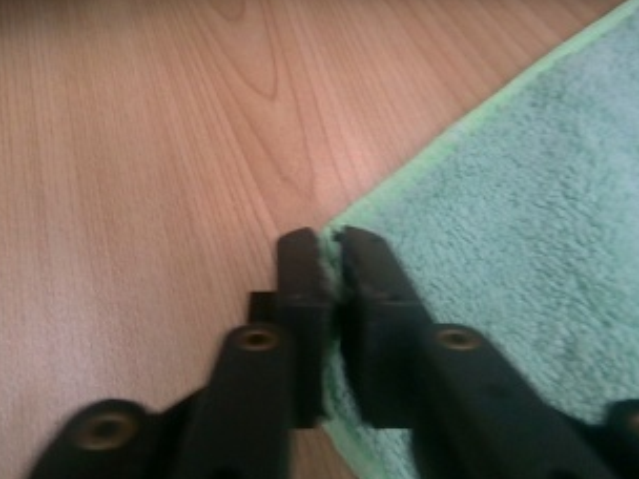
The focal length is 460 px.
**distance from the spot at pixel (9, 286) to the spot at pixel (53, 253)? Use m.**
It's about 0.015 m.

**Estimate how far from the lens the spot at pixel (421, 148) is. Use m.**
Roughly 0.150 m.

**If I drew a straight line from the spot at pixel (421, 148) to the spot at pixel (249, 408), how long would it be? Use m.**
About 0.114 m apart.

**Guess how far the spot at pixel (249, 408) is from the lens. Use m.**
It's 0.057 m away.

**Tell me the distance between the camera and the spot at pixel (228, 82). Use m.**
Somewhere near 0.159 m.

